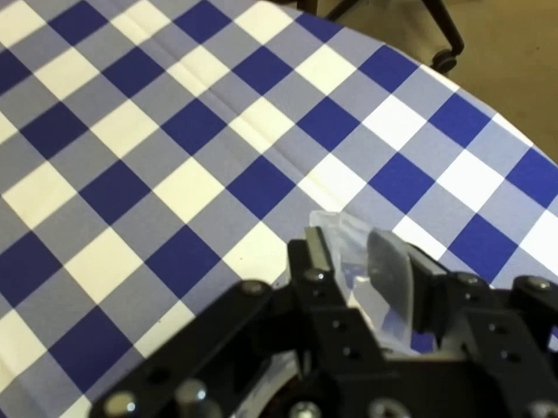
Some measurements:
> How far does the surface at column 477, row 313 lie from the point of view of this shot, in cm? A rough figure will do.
10 centimetres
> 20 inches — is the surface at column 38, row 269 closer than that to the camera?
yes
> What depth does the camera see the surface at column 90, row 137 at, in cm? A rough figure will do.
37 centimetres
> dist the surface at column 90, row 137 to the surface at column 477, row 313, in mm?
351 millimetres
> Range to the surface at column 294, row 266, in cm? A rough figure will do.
14 centimetres
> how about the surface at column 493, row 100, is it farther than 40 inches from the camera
yes
